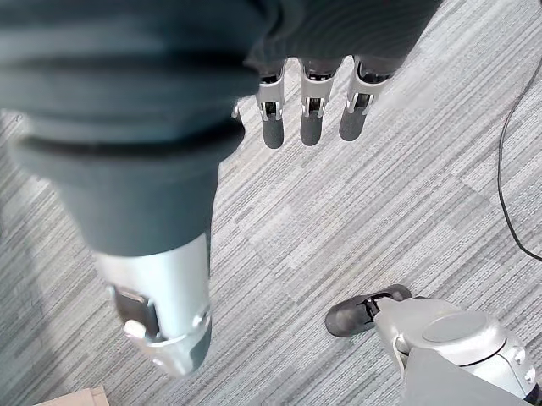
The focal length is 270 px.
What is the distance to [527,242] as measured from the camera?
1.692 ft

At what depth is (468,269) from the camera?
1.749 feet

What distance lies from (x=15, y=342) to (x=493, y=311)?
4.144ft

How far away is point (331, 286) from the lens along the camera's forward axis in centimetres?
59.4

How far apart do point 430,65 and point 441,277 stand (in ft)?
1.620

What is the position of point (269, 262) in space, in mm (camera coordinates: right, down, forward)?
(28, 113, 644)

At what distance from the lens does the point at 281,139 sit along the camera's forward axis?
0.631 ft

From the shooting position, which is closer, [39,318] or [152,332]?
[152,332]

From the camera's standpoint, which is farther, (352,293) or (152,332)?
(352,293)

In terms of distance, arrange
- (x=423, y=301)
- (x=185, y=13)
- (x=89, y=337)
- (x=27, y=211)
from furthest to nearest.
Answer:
(x=27, y=211), (x=89, y=337), (x=423, y=301), (x=185, y=13)

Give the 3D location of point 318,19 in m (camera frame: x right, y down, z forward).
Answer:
(0.015, -0.048, 0.066)

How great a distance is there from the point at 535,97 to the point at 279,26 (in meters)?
0.794

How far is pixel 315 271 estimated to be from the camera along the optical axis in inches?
24.02

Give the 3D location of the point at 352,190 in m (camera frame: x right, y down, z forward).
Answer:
(0.221, -0.059, 0.625)

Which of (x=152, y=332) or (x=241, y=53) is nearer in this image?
(x=241, y=53)

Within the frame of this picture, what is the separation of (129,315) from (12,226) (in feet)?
4.075

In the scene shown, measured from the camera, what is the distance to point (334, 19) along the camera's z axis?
0.067 m

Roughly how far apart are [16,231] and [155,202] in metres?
1.229

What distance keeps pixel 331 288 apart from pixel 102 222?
0.588 metres

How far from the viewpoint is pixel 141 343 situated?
81 mm

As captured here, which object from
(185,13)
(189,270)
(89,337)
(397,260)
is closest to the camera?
(185,13)

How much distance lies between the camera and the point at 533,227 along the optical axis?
20.38 inches

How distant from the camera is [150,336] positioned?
7.9 centimetres
